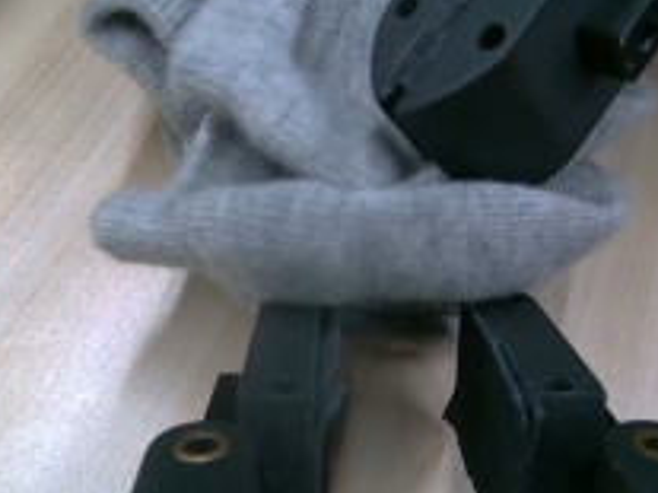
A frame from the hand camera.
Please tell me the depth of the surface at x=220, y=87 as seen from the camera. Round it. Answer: Depth: 3 in.
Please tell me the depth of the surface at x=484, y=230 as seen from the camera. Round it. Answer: Depth: 3 in.
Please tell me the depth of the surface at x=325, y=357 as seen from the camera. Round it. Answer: Depth: 3 in.
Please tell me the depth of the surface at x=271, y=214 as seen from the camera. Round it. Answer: Depth: 3 in.
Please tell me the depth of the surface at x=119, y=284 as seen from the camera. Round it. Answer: Depth: 4 in.
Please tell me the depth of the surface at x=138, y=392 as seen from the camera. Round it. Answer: Depth: 4 in.
